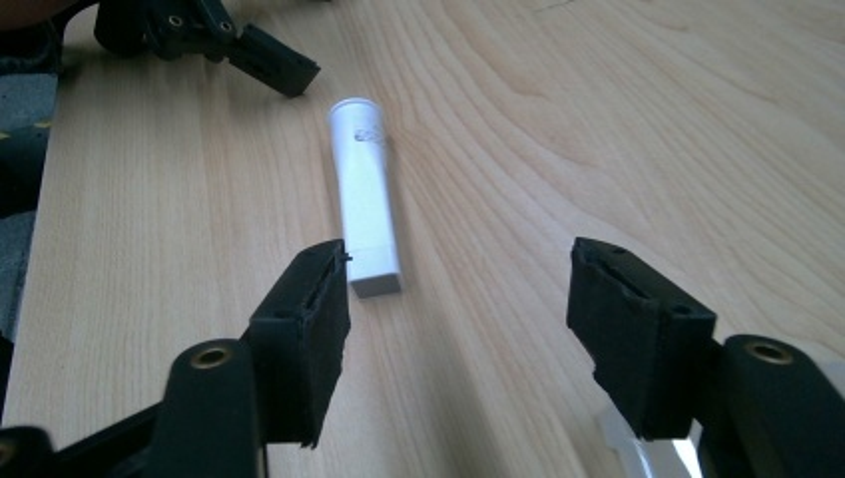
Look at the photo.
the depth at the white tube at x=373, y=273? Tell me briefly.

Its depth is about 15.5 centimeters.

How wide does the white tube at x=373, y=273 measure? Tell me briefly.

1.8 centimeters

